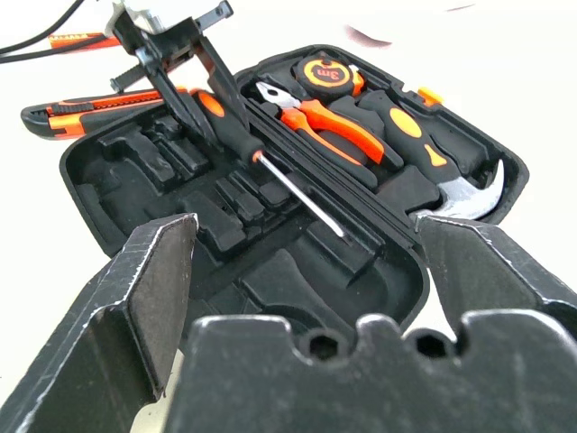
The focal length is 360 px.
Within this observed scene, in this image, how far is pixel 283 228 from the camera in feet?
0.791

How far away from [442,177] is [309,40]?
0.814 ft

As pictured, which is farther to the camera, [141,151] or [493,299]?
[141,151]

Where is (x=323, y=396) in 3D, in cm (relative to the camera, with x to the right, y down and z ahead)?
(0.5, 2.1, 4.1)

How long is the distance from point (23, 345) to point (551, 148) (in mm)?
434

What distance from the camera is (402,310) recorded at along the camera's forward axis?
0.207m

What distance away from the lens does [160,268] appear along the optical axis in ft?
0.233

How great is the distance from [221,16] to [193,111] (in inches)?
2.72

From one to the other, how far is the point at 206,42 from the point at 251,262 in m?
0.157

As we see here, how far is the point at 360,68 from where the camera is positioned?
35.0 centimetres

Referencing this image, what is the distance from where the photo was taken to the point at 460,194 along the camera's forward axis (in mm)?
261

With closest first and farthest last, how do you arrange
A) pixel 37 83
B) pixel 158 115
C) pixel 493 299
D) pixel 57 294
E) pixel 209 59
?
pixel 493 299 < pixel 57 294 < pixel 209 59 < pixel 158 115 < pixel 37 83

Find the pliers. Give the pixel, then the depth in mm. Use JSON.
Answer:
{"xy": [315, 118], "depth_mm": 298}

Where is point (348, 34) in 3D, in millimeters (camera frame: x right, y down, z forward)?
(78, -217, 429)

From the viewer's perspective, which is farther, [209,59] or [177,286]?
[209,59]

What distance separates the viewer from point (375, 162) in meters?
0.282

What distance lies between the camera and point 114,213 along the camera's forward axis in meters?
0.244

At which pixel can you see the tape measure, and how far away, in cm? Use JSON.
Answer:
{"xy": [322, 71], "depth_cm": 33.8}

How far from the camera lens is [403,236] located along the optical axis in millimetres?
231

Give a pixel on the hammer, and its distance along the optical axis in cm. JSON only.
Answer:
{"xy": [451, 176], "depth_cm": 26.9}
